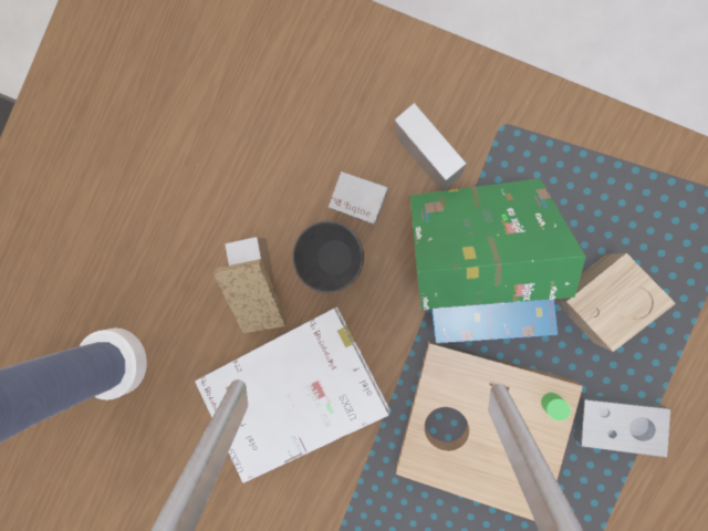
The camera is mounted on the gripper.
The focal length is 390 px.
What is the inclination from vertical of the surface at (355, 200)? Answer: 90°.
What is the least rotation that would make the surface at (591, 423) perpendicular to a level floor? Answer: 90°.
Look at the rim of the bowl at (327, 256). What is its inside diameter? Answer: 8 cm.
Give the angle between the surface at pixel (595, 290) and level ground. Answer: 0°.
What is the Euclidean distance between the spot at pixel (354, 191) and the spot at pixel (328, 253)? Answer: 8 cm.
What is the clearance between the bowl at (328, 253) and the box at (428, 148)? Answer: 11 cm.
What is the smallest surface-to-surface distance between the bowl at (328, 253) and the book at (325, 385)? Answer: 2 cm.
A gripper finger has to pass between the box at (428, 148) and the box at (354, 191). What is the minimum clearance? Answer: 5 cm.
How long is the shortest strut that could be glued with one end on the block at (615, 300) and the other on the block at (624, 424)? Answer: 6 cm.
